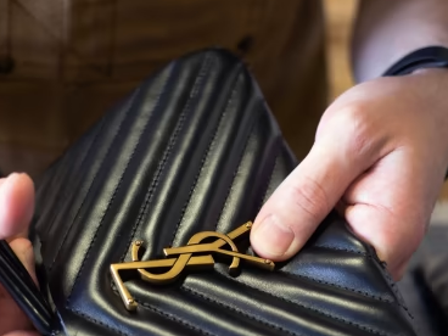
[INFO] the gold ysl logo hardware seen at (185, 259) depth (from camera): 50 cm
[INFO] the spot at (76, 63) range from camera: 60 cm
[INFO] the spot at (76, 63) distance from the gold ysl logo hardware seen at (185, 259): 16 cm
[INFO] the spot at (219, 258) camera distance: 50 cm
